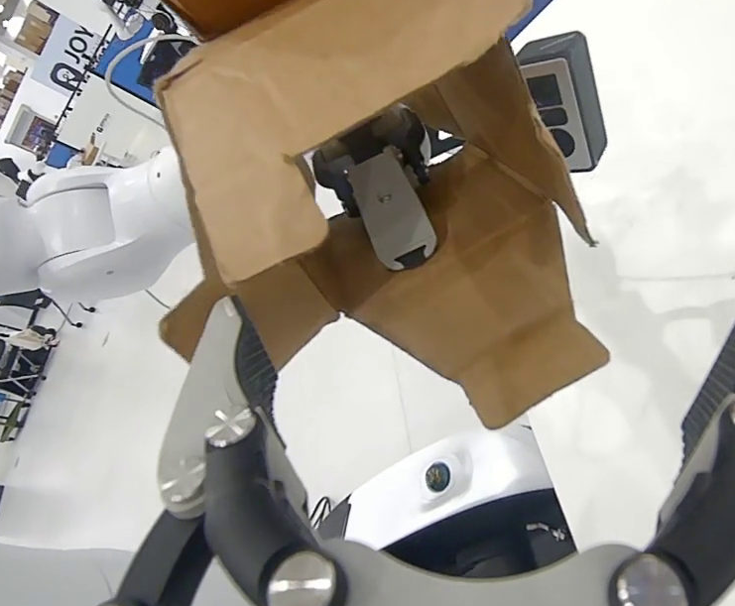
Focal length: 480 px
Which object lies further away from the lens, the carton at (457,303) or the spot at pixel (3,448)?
the spot at pixel (3,448)
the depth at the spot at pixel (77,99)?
approximately 5.11 m
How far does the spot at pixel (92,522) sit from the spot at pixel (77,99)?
approximately 4.06 m
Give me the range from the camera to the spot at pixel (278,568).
approximately 0.07 m
